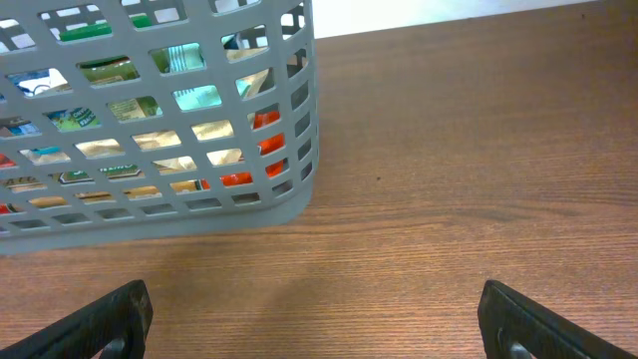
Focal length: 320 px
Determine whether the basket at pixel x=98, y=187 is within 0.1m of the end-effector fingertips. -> no
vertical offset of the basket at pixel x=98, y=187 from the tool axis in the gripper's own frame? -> 0.029m down
